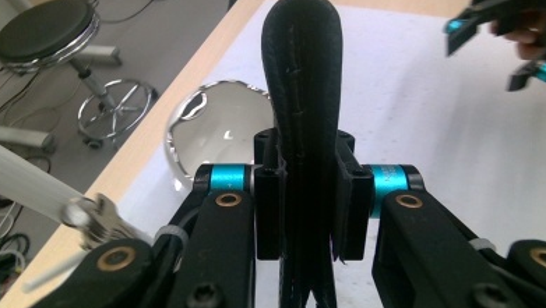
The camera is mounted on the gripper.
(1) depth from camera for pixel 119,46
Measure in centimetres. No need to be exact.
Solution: approx. 168 cm
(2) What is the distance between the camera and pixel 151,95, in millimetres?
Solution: approx. 1362 mm
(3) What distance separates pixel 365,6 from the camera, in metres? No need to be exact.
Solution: approx. 0.56 m
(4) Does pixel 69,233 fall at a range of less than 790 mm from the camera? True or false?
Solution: true
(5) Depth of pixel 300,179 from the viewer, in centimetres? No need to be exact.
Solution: approx. 9 cm
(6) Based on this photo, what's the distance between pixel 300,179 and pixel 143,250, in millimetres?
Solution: approx. 44 mm
